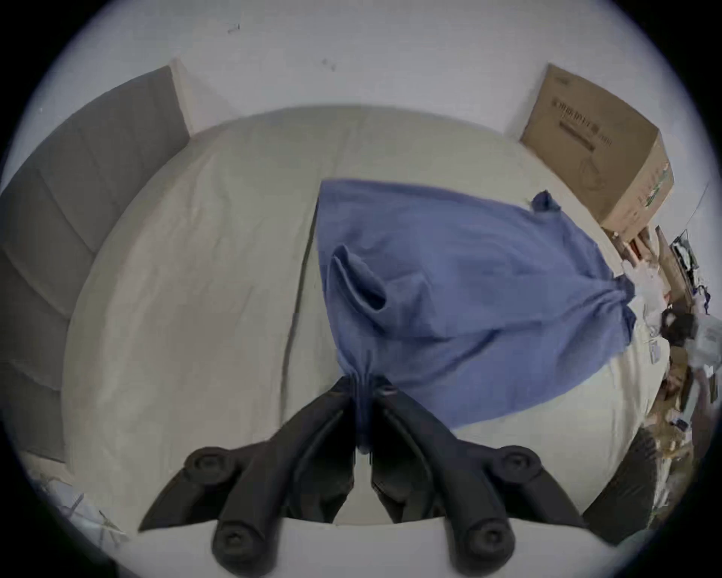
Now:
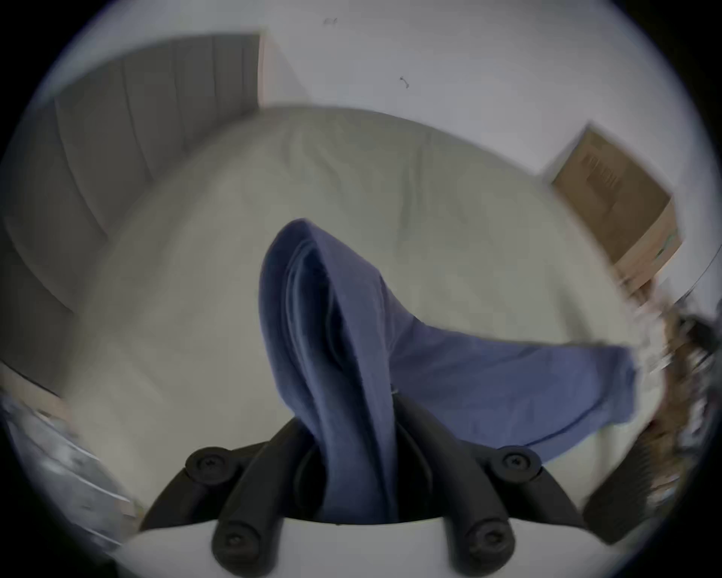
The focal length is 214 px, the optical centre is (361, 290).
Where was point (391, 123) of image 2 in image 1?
[319, 114]
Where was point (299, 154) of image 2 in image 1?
[204, 182]
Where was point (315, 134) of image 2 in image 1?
[229, 151]
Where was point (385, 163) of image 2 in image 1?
[291, 167]
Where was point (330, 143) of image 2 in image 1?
[239, 158]
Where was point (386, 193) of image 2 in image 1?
[278, 210]
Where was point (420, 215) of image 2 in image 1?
[315, 230]
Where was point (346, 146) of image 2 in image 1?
[254, 158]
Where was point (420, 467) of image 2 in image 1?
on the gripper
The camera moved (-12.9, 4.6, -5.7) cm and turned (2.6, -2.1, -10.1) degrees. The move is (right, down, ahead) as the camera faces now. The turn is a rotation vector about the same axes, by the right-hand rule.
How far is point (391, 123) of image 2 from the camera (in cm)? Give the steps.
Same point in image 1: (319, 114)
Lens distortion: too large to triangulate
Depth by eye ≈ 64.1 cm
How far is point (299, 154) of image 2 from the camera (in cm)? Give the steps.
Same point in image 1: (204, 182)
Lens distortion: too large to triangulate
Depth by eye ≈ 40.4 cm
